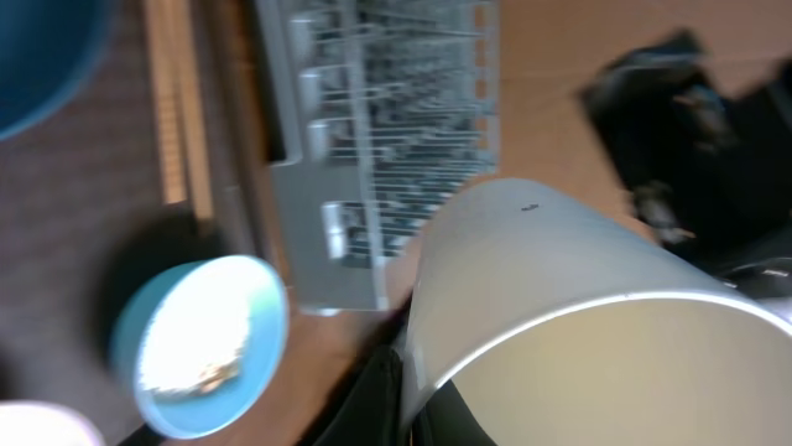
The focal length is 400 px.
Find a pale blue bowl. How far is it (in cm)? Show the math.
Location: (188, 419)
Endpoints: (130, 388), (284, 294)
Span in the image = √((284 − 130)² + (388 − 294)²) = 180 px
Actual span ≈ 11.8 cm
Depth = focal length × actual span / span in the image = 400 × 11.8 / 180 = 26.2 cm
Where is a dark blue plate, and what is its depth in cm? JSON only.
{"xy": [53, 30], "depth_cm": 18.7}
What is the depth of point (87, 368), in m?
0.24
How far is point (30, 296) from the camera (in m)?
0.21
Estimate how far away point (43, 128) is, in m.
0.21
